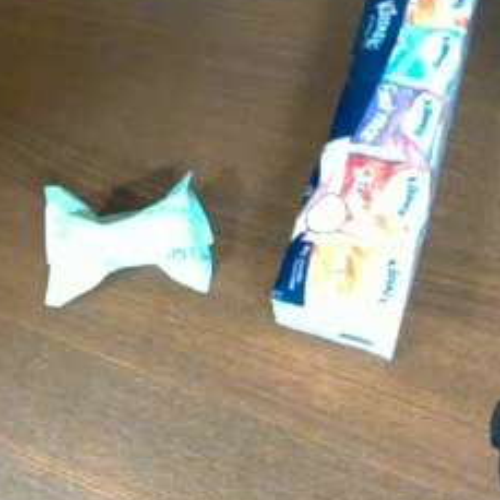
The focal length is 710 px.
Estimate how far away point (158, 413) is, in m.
0.452
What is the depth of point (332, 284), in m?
0.407
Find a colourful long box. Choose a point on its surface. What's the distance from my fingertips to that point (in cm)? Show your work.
Where the fingertips would meet: at (148, 403), depth ≈ 9.5 cm
Colourful long box: at (343, 282), depth ≈ 40.6 cm
Forward = object depth - fingertip depth = 40.6 - 9.5 = 31.1 cm
Right of the fingertips ≈ 10.9 cm
Down from the fingertips ≈ 4.1 cm
Total distance = √(forward² + right² + down²) = √(31.1² + 10.9² + 4.1²) = 33.2 cm
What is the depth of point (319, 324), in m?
0.419
